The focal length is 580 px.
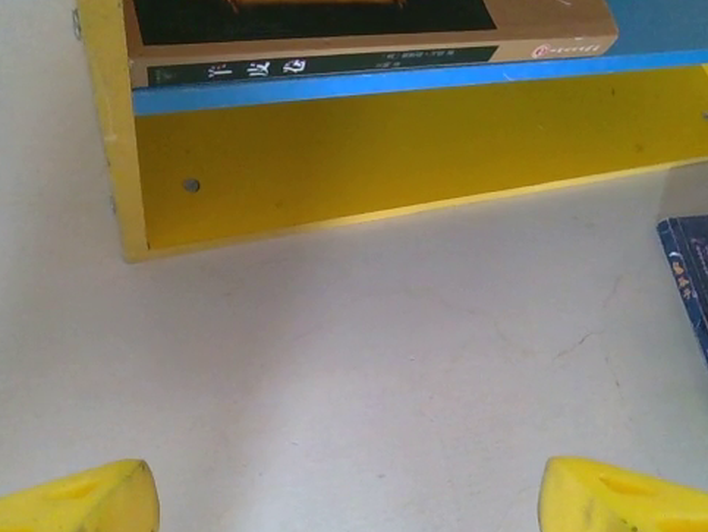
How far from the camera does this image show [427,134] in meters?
0.395

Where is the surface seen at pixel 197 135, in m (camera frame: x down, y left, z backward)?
(-0.078, 0.094, -0.345)

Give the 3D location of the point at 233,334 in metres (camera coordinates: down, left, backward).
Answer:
(0.038, 0.066, -0.316)

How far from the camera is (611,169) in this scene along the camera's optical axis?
43.1 cm

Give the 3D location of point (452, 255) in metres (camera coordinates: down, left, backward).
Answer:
(-0.007, -0.063, -0.374)

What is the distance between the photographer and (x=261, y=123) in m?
0.361

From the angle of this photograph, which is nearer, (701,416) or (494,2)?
(494,2)

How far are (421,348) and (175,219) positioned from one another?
161mm

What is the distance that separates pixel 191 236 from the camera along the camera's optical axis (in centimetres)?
32.1

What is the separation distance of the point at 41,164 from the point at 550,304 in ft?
1.060

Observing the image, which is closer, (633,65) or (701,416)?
(633,65)

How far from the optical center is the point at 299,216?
34.5 cm

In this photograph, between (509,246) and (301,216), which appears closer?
(301,216)

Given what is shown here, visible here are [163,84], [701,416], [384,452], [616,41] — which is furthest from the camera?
[701,416]

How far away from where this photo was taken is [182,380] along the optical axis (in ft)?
0.981

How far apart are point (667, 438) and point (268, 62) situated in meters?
0.333

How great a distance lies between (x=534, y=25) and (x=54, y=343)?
0.272m

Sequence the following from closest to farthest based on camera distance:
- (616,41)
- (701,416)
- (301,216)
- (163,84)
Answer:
(163,84) < (616,41) < (301,216) < (701,416)

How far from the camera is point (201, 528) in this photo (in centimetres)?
27.5

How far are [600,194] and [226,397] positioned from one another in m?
0.306

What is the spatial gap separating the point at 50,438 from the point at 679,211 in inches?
17.75

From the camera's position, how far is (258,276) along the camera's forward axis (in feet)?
1.092

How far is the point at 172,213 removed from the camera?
322 millimetres
